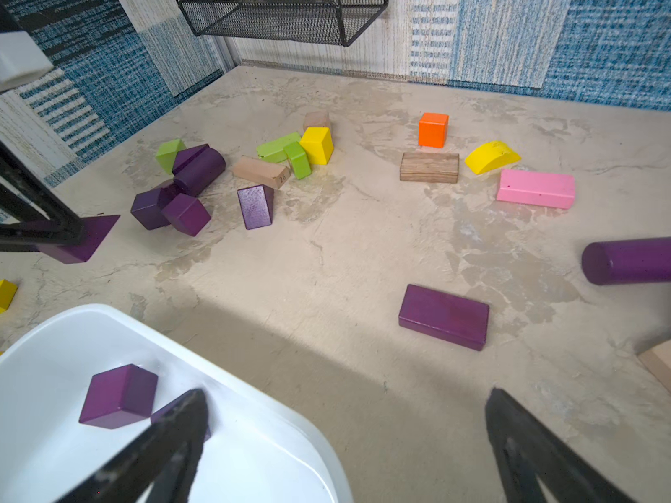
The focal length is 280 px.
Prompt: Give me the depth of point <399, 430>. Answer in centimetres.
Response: Estimated at 17.9 cm.

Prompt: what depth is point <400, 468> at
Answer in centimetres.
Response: Maybe 16.8 cm.

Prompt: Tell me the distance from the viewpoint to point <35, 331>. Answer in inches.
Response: Depth: 7.7 in.

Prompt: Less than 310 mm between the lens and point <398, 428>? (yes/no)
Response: yes

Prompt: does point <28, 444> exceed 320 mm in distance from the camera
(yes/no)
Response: no

